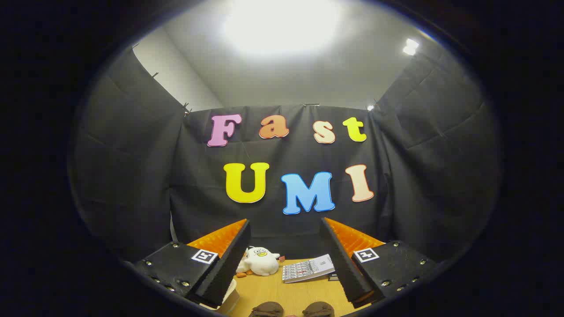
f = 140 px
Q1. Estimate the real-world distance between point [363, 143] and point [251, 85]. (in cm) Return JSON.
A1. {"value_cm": 204.5}

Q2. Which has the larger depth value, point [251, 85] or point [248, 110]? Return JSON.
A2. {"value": "point [251, 85]"}

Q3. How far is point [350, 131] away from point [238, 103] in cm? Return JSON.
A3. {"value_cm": 226.9}

